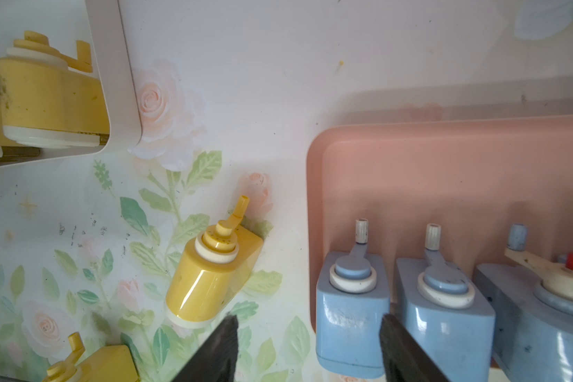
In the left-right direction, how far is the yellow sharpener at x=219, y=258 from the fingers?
Left by 7.2 cm
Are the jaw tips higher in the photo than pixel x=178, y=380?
Yes
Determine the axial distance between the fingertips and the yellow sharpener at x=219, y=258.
8.0 cm
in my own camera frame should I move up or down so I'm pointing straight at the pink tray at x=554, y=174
Up
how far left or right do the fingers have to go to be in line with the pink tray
Right by 20.2 cm
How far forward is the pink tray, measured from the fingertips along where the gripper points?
11.7 cm
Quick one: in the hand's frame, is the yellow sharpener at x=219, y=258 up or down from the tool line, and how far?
Down by 3.9 cm
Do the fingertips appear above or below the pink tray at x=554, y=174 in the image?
Below
